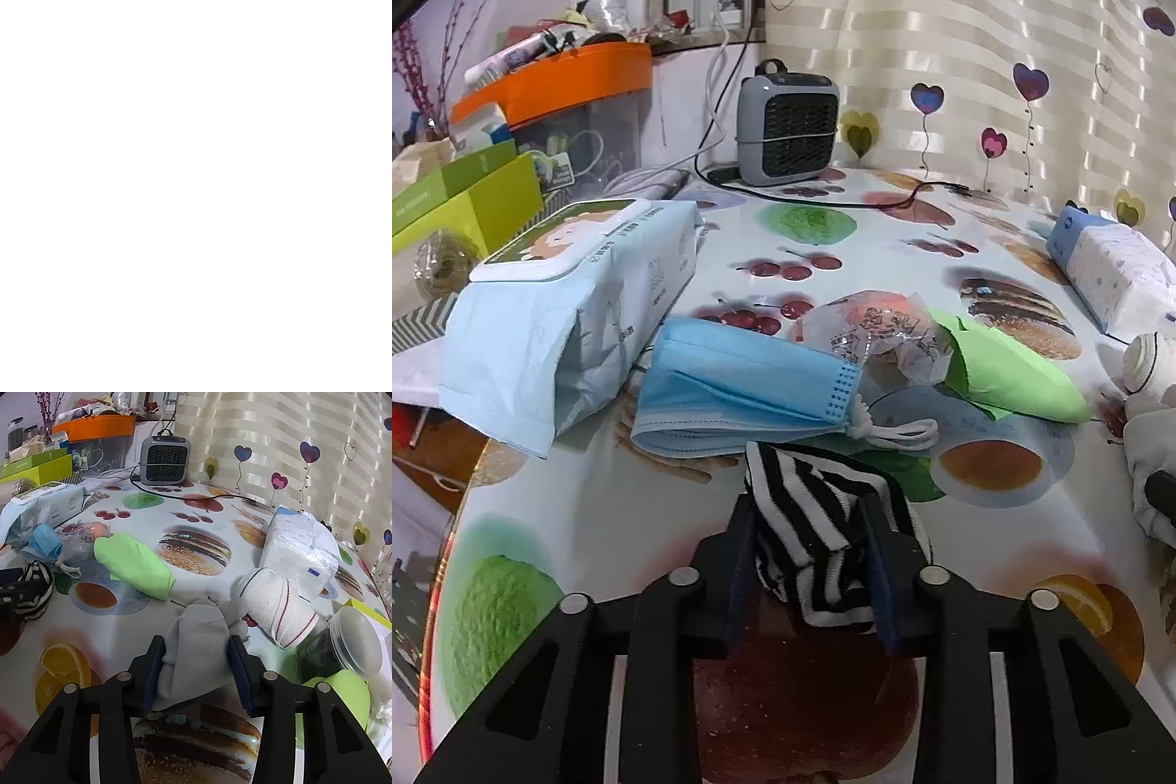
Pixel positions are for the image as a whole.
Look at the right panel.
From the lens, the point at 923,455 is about 141 millimeters away.
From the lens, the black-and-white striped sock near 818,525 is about 103 millimeters away.
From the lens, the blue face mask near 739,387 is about 127 millimeters away.
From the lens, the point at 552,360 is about 108 millimeters away.
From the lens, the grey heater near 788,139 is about 317 millimeters away.
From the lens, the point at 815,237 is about 265 millimeters away.
